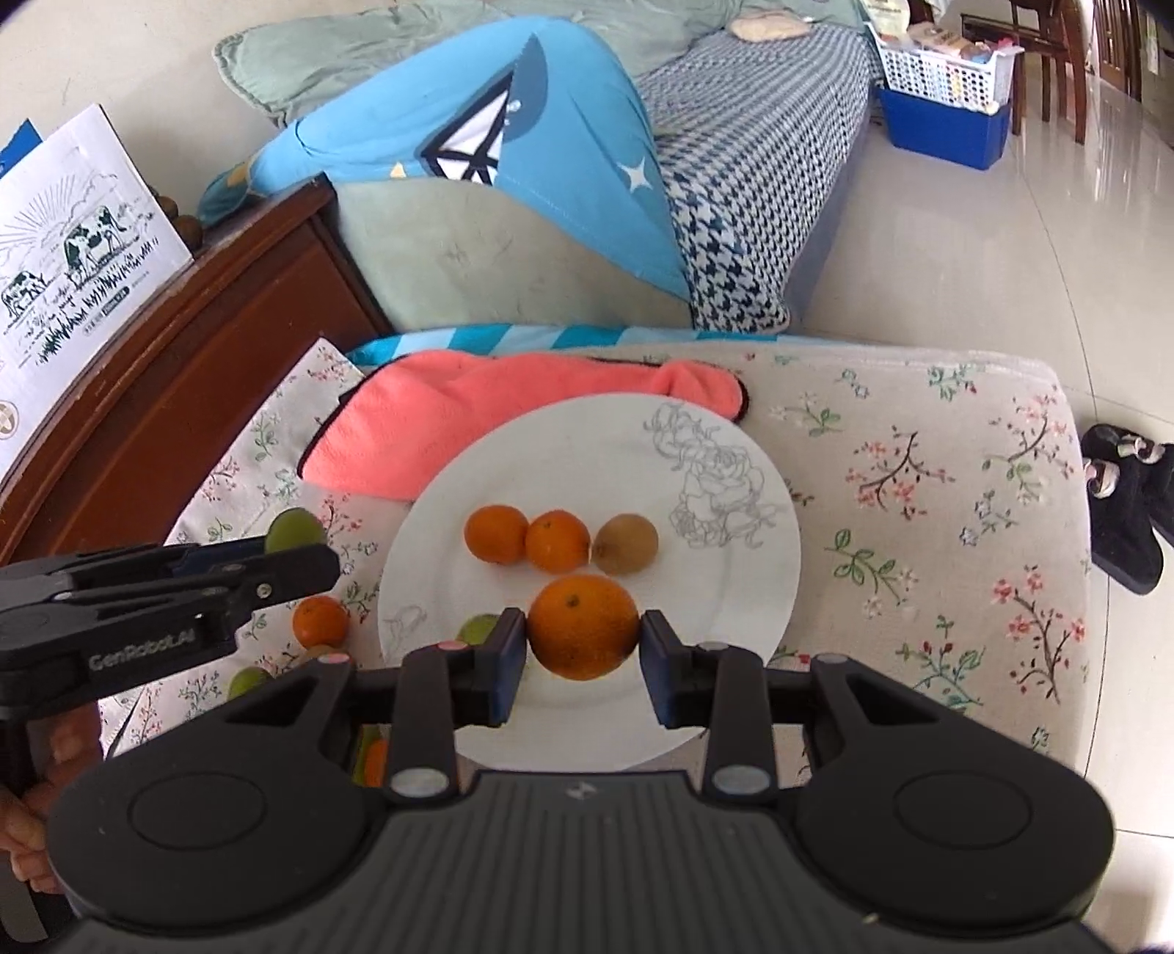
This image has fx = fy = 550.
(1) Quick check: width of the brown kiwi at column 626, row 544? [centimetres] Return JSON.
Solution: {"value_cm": 3}
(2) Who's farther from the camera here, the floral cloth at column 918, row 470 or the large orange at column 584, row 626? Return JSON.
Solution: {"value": "floral cloth"}
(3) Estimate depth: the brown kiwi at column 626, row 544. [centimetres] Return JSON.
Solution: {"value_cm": 23}
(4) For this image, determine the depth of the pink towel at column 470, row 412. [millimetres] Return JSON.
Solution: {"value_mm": 337}
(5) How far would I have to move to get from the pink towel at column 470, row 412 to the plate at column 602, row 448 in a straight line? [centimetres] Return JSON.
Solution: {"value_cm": 9}
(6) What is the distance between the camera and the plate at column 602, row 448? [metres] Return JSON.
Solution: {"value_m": 0.30}
